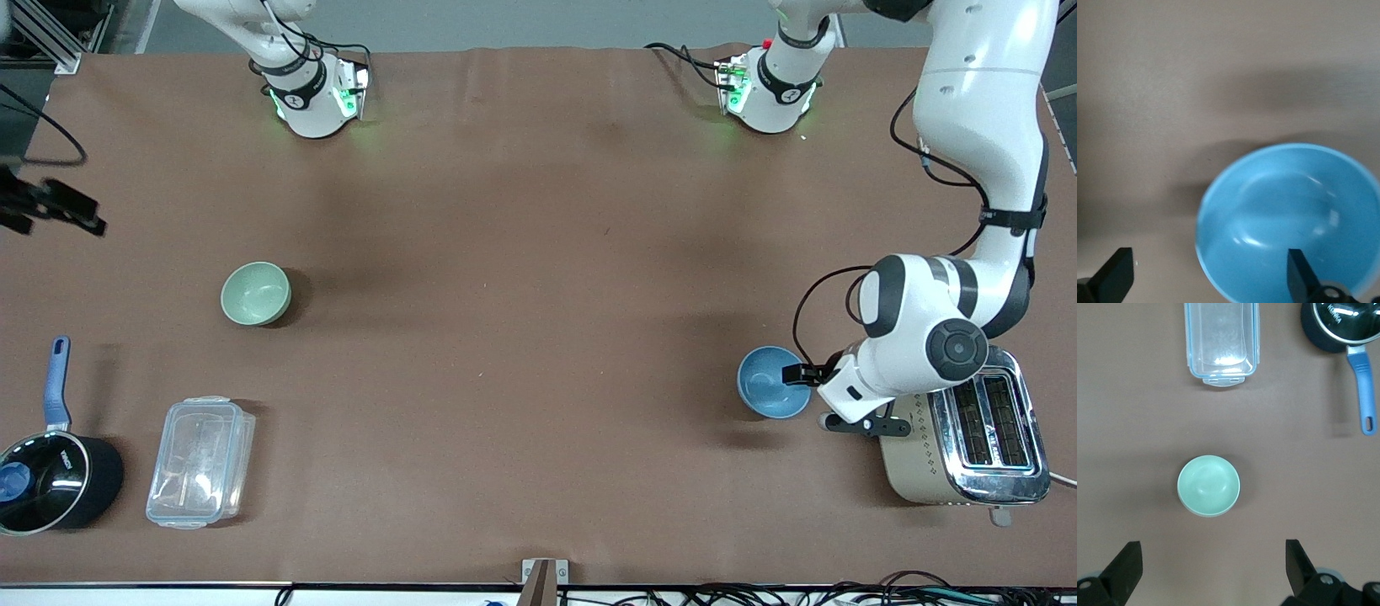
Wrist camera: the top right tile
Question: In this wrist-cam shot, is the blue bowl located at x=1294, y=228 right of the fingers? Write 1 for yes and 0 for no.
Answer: 1

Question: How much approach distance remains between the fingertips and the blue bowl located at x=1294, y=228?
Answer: Approx. 2.3 inches

